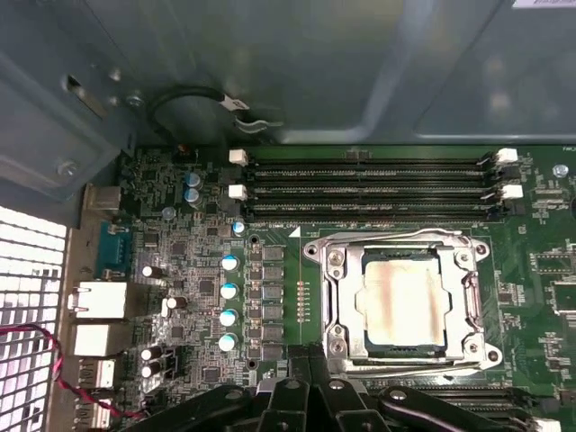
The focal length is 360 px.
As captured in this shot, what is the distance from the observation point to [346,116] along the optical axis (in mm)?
189

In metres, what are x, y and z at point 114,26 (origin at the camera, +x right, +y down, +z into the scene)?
(-0.059, -0.067, 0.122)

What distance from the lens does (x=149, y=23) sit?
0.122 metres

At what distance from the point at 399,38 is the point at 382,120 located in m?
0.060

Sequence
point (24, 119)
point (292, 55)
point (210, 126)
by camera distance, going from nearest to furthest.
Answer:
point (24, 119), point (292, 55), point (210, 126)

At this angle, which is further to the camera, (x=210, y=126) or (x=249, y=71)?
(x=210, y=126)

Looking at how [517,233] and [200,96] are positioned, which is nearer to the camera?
[200,96]

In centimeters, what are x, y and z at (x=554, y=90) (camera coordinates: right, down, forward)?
(12.1, -5.8, 15.9)

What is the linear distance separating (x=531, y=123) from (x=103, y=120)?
0.698 feet

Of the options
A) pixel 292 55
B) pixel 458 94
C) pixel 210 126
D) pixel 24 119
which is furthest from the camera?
pixel 210 126

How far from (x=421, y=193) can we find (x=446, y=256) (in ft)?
0.124

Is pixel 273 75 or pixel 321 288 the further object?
pixel 321 288

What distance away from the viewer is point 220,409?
0.319ft

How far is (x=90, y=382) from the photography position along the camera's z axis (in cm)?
17.2

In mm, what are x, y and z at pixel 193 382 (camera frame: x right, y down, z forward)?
(-49, 85, 186)

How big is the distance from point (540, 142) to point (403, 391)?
18.1 centimetres

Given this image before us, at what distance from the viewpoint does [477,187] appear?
7.98 inches

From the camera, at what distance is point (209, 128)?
193 millimetres

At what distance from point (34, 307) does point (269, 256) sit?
0.351 ft

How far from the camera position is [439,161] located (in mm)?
206

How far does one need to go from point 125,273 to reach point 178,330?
44 millimetres

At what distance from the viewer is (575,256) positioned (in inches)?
7.74

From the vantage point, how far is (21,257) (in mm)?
137
